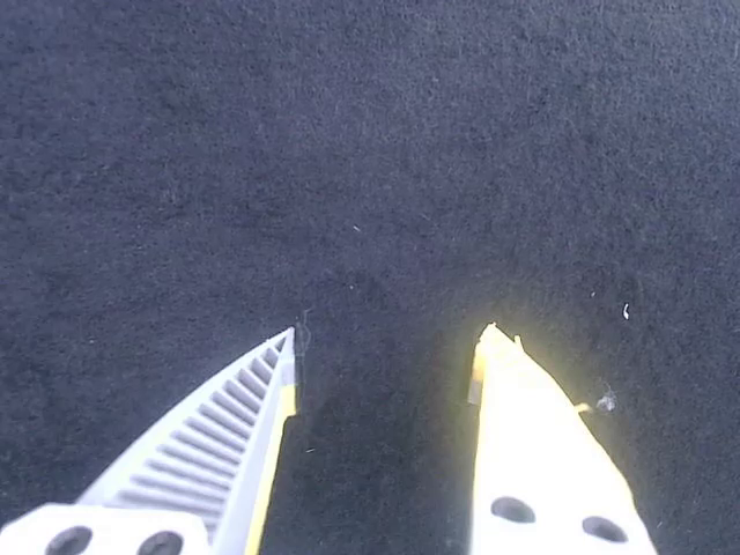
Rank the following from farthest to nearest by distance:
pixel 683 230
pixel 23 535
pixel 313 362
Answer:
pixel 683 230
pixel 313 362
pixel 23 535

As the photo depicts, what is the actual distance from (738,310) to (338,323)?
0.177 m

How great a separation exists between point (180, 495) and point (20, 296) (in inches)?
3.35

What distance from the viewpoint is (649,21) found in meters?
0.198

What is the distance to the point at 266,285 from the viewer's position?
0.158m

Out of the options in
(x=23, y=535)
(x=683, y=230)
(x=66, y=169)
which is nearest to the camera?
(x=23, y=535)

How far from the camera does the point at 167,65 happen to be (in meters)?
0.145

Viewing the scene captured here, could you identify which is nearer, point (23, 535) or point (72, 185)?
point (23, 535)

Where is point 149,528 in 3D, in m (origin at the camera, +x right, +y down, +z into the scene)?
(-0.028, 0.035, 0.071)

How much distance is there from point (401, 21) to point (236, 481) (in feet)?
0.466

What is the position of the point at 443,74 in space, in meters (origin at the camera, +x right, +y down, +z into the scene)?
(0.028, -0.064, 0.172)

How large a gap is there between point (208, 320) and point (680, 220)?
0.603 feet

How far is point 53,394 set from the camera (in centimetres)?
14.2

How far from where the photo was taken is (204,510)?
8.2cm

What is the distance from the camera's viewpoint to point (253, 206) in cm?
15.5

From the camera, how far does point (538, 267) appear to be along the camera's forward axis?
18.9cm

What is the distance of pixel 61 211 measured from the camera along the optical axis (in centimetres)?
13.9

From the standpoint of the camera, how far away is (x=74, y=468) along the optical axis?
5.69 inches

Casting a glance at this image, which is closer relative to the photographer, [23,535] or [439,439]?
[23,535]

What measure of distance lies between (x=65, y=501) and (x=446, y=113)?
0.161 metres

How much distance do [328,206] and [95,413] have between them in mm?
88

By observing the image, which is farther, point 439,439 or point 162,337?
point 439,439

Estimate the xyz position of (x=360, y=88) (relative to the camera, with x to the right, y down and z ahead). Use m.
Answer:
(0.001, -0.057, 0.163)
